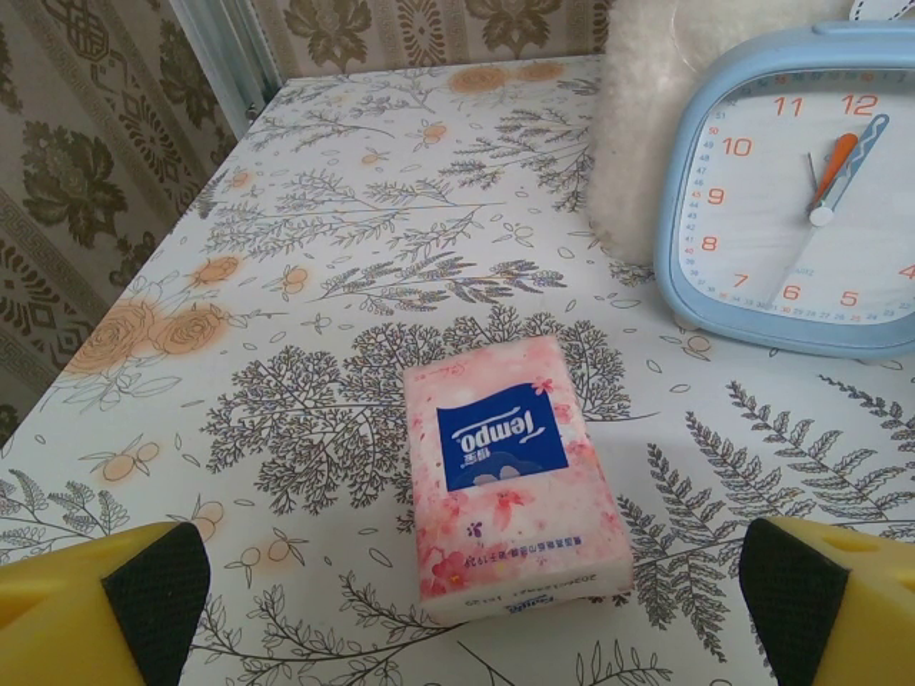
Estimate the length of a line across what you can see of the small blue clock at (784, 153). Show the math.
Physical span ≈ 9.6 cm
Endpoints: (784, 32), (784, 348)
Span in the image = 348 - 32 = 316 px
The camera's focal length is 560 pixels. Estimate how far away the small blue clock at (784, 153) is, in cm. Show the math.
Depth = focal length * physical span / span in the image = 560 * 9.6 / 316 = 17.0 cm
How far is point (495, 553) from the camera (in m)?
0.134
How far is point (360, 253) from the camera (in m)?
0.263
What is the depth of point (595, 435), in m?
0.182
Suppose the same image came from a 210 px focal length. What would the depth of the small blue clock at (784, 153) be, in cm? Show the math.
Depth = focal length * physical span / span in the image = 210 * 9.6 / 316 = 6.4 cm
